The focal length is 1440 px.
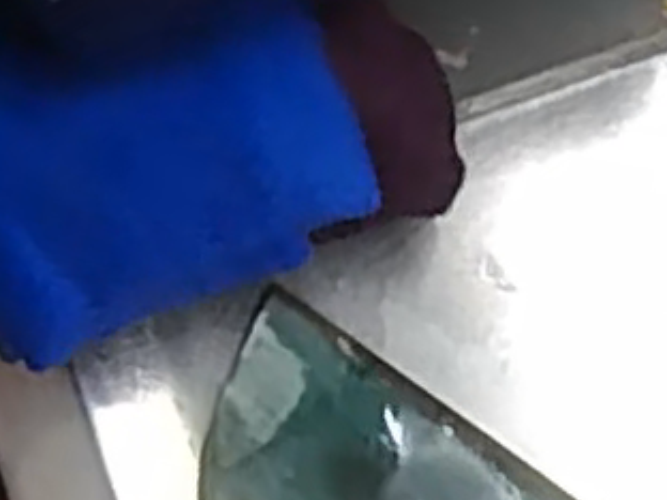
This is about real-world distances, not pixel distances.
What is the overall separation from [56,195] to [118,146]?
1.7 centimetres

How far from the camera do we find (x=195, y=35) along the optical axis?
305mm

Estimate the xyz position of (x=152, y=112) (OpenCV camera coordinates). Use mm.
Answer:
(-39, -29, 307)

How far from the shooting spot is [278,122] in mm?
309

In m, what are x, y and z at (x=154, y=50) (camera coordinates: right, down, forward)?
(-0.038, -0.043, 0.306)

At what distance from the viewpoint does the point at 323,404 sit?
34.3cm

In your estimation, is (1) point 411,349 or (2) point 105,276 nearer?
(2) point 105,276

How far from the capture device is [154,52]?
30.6 centimetres

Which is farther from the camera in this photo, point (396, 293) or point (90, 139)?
point (396, 293)

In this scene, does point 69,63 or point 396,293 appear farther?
point 396,293

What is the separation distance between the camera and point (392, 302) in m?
0.357

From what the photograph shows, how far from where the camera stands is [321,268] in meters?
0.359

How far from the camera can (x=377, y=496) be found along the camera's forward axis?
33.7cm

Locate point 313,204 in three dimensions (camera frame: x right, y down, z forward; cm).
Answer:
(-0.4, -1.0, 31.6)

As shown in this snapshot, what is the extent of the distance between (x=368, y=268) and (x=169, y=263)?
0.218 feet

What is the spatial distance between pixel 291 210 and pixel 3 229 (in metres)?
0.062

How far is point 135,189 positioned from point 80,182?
0.039 feet

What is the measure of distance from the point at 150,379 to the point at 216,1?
3.99 inches

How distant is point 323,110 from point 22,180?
0.066 m

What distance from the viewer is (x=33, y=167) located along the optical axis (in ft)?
1.005

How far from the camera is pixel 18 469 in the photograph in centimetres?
34.6
